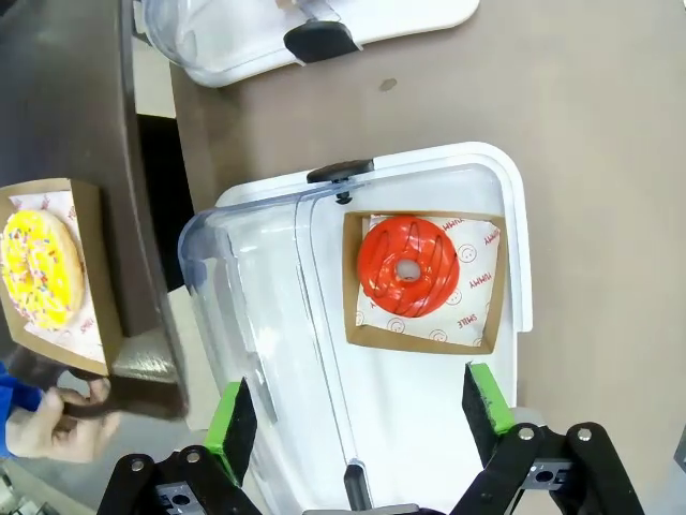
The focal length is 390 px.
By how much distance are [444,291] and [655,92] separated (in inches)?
11.83

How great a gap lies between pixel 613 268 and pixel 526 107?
0.592 feet

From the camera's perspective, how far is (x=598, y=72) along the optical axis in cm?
27.8

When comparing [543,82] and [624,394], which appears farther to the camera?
[624,394]

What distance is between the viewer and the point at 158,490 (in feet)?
0.270

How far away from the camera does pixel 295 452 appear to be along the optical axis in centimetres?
46.8

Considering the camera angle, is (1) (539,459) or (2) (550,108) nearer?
(1) (539,459)

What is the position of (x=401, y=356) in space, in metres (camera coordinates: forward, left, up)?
(0.395, -0.062, -0.099)

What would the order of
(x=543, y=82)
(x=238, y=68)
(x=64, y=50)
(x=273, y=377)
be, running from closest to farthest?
(x=64, y=50) < (x=543, y=82) < (x=238, y=68) < (x=273, y=377)

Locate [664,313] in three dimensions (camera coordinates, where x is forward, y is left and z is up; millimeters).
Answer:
(315, -351, -57)

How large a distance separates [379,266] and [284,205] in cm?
11.4

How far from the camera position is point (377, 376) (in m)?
0.408

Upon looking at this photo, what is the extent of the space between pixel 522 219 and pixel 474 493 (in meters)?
0.286

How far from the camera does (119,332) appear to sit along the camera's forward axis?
0.250m

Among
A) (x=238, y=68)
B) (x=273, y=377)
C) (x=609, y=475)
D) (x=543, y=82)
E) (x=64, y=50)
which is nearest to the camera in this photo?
(x=609, y=475)

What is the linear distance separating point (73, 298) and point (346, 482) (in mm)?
216

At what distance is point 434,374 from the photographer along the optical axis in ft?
1.285

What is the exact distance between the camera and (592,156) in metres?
0.301

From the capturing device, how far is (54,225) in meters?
0.205

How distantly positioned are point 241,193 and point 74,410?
10.39 inches

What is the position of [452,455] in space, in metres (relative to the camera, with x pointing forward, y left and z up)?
(0.414, -0.134, -0.233)

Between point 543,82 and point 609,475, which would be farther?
point 543,82

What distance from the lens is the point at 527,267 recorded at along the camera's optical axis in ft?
1.051
